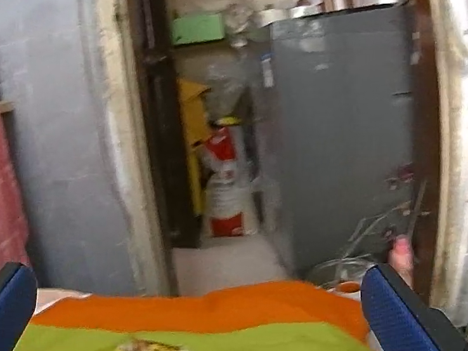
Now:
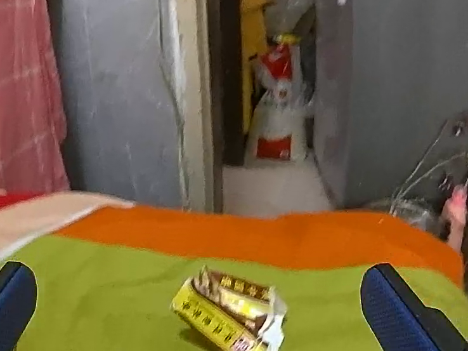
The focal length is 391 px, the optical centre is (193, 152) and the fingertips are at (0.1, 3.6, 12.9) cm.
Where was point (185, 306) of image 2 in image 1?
out of view
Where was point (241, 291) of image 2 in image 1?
out of view
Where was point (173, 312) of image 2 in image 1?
out of view
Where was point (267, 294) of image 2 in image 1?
out of view
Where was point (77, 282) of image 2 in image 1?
out of view
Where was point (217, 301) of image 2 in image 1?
out of view
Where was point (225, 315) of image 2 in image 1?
out of view
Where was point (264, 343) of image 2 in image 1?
out of view
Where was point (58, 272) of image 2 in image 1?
[31, 350]
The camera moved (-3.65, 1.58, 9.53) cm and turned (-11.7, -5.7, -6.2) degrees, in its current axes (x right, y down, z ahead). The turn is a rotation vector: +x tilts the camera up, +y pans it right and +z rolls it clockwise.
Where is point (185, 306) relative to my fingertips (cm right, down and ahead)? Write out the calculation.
Same point in image 1: out of view, so can't triangulate
Depth by eye ≈ 19.4 cm
Right of the camera ≈ -0.4 cm
Down from the camera ≈ 8.1 cm
Offset = (right, down, depth) − fingertips = (-0.4, 8.1, 19.4) − (0.1, 3.6, 12.9) = (-0.5, 4.5, 6.5) cm
Is that point where the fingertips would close? no
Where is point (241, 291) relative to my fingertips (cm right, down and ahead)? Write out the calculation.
Same point in image 1: out of view, so can't triangulate
Depth by eye ≈ 22.1 cm
Right of the camera ≈ 2.9 cm
Down from the camera ≈ 8.3 cm
Offset = (right, down, depth) − fingertips = (2.9, 8.3, 22.1) − (0.1, 3.6, 12.9) = (2.8, 4.7, 9.2) cm
Is that point where the fingertips would close? no
